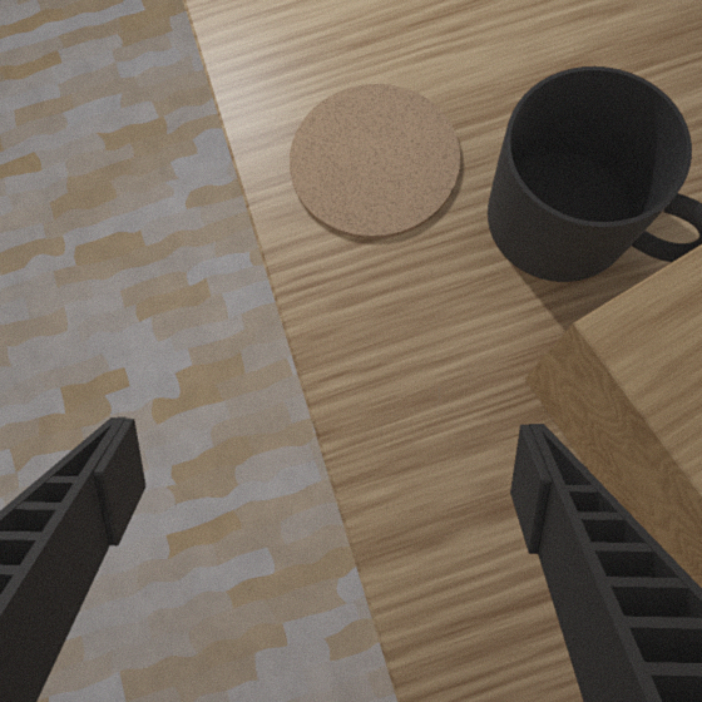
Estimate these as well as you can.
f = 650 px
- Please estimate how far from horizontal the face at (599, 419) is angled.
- approx. 90 degrees
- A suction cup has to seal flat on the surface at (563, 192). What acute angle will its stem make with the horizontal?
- approx. 90 degrees
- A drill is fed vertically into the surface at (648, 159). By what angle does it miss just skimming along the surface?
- approx. 1 degree
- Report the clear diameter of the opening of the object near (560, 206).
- approx. 7.7 cm
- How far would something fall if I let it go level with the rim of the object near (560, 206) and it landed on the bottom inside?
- approx. 6.7 cm
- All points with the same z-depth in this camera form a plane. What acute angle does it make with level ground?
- approx. 16 degrees
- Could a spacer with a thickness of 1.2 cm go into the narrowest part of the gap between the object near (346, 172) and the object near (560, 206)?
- yes
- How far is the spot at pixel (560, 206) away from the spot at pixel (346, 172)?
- approx. 12.0 cm
